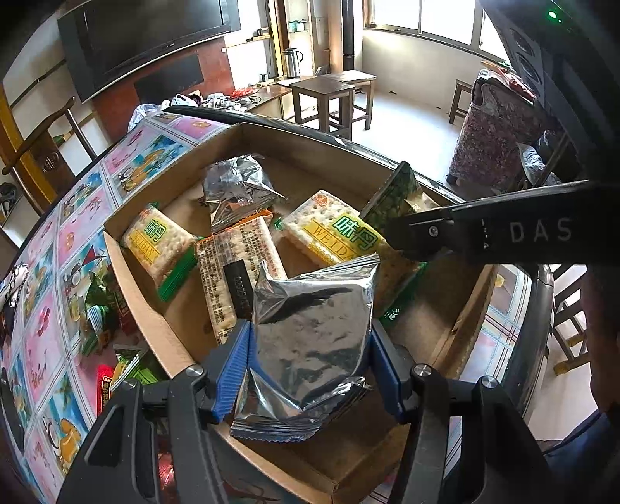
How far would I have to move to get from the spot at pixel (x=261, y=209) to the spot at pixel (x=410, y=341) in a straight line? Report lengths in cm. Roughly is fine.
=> Around 16 centimetres.
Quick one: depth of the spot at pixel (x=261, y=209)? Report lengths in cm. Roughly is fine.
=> Around 20 centimetres.
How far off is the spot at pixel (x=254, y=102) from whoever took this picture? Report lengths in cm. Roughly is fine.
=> Around 139 centimetres.
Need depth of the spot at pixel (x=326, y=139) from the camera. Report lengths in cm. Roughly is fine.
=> Around 27 centimetres.
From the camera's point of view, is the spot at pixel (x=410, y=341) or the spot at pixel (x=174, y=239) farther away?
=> The spot at pixel (x=174, y=239).
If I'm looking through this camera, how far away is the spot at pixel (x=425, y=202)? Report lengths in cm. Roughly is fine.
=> Around 13 centimetres.
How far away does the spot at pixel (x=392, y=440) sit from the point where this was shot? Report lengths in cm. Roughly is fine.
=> Around 11 centimetres.
